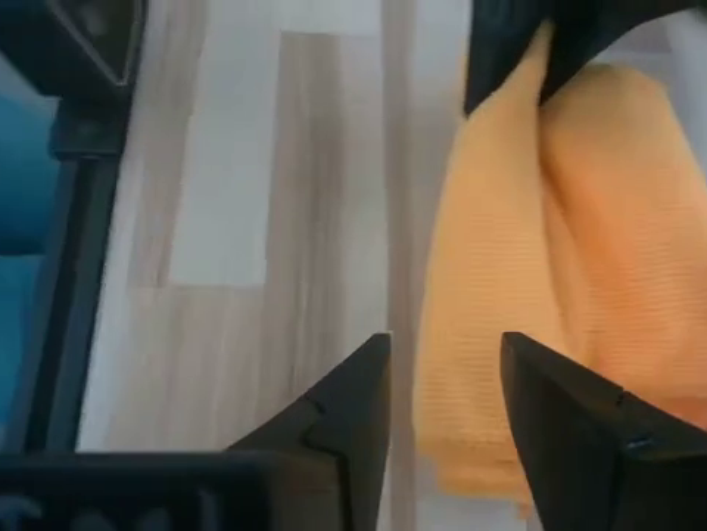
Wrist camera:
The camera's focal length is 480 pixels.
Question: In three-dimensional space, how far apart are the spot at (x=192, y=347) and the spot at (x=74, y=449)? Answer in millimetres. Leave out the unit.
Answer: 45

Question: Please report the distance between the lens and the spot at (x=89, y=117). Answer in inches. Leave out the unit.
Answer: 7.3

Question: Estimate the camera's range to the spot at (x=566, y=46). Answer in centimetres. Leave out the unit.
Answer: 16.8

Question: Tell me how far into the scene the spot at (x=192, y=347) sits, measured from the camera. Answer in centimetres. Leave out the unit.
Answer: 16.6

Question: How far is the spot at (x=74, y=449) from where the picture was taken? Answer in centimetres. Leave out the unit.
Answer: 15.7

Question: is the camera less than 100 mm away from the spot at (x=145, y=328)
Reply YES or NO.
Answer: NO

